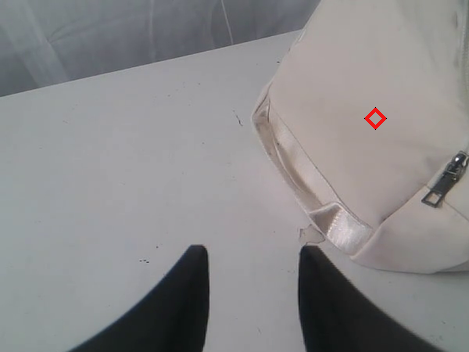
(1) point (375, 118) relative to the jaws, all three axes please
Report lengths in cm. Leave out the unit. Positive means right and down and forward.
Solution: [+9.3, -0.7, +18.2]
